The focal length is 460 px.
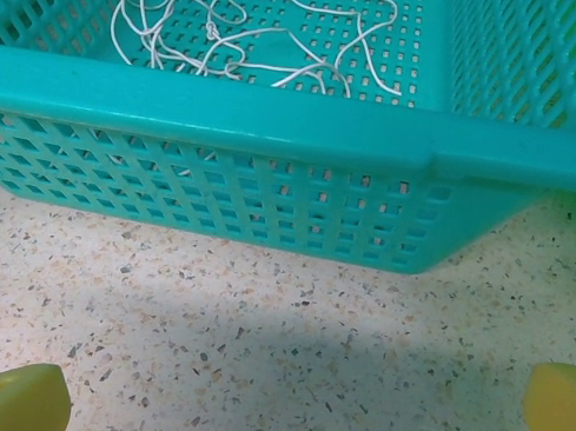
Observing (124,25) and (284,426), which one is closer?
(284,426)

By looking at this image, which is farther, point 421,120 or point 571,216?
point 571,216

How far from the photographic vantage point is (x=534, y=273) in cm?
19.1

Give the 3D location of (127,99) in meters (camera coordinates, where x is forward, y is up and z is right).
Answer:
(0.091, 0.023, -0.032)

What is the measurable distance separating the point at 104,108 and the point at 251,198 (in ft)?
0.20

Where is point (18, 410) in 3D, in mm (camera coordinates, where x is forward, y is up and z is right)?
(79, -34, -47)

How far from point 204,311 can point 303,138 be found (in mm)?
111

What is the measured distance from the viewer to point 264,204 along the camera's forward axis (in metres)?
0.14

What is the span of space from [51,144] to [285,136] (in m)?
0.09

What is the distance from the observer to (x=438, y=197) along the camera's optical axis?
11.7cm

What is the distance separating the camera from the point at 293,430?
152 millimetres

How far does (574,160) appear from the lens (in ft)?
0.27

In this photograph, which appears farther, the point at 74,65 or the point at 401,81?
the point at 401,81

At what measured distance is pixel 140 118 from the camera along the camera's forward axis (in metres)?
0.09

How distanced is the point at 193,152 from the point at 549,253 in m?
0.16

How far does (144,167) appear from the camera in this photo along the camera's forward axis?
0.455 feet

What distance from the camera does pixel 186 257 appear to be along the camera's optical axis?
0.630 ft
